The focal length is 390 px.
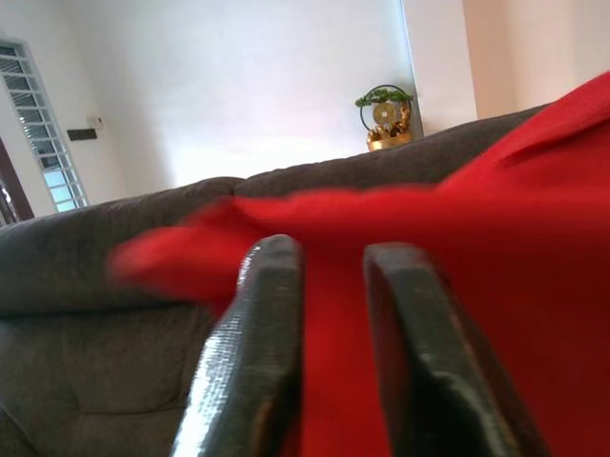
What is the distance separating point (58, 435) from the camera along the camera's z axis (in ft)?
2.596

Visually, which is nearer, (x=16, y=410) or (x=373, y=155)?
(x=373, y=155)

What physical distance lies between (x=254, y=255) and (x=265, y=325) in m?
0.021

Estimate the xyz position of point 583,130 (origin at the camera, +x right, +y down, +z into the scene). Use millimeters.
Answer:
(108, -37, 150)

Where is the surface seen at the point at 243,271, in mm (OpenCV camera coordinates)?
(-13, 9, 79)

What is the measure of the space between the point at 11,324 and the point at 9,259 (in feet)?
0.506

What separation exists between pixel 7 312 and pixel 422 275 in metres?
1.077

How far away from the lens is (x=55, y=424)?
79.4 centimetres

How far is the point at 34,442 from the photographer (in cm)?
80.7

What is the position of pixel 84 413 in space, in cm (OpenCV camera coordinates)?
(-45.2, 38.2, 77.8)

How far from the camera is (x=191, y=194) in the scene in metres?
0.710

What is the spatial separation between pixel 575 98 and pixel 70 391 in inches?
37.58

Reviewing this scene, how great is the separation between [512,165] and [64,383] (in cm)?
93.4

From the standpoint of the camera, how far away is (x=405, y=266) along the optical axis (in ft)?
0.243

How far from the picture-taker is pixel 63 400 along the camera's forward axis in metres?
0.792

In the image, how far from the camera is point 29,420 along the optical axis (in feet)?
2.662

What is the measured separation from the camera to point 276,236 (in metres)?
0.084

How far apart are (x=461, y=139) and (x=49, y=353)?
901 mm

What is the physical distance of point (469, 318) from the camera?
6.4 centimetres

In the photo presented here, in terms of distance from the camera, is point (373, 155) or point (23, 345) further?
point (23, 345)
